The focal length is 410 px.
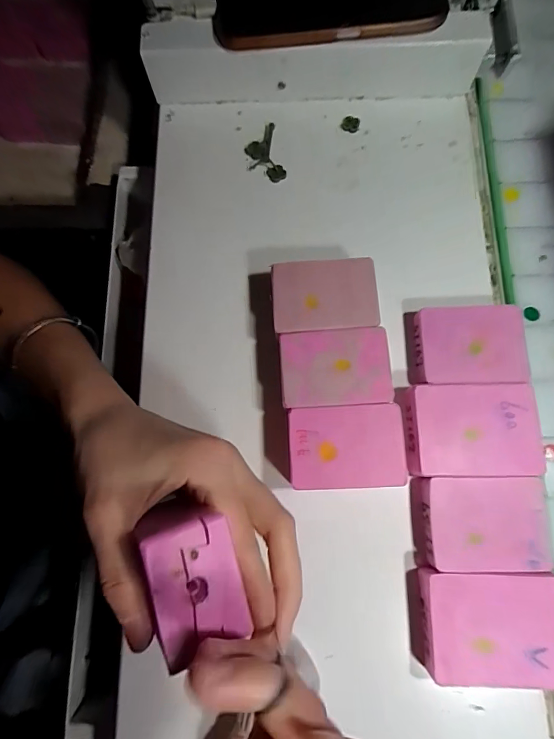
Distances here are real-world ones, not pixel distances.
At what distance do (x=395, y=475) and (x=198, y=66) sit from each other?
0.330 metres

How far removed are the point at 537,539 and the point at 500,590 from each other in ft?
0.125

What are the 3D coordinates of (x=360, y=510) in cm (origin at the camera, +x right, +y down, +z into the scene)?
(5.5, 9.2, 26.9)

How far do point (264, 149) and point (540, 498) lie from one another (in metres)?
0.316

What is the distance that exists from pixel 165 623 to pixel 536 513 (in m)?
0.223

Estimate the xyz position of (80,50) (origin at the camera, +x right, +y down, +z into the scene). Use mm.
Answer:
(-240, -389, 503)

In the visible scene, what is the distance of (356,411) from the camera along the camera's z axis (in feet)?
0.827

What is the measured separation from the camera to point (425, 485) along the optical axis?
0.854ft

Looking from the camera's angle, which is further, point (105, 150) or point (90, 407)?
point (105, 150)

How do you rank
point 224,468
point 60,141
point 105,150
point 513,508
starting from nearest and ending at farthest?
point 224,468 < point 513,508 < point 105,150 < point 60,141

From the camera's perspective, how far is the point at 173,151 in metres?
0.334

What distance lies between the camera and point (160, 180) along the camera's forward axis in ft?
1.089

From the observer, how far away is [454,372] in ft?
0.892

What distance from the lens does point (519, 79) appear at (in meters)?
0.325

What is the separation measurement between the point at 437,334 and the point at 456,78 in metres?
0.212

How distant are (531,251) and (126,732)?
1.346 feet

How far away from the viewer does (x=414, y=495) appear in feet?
0.872

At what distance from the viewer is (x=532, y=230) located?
30.2 cm

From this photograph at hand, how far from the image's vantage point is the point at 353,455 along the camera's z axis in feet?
0.817

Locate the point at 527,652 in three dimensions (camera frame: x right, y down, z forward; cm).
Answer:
(14.1, 15.9, 23.2)

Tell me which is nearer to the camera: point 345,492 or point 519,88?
point 345,492

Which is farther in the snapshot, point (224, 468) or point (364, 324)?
point (364, 324)

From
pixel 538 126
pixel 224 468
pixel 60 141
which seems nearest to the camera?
pixel 224 468
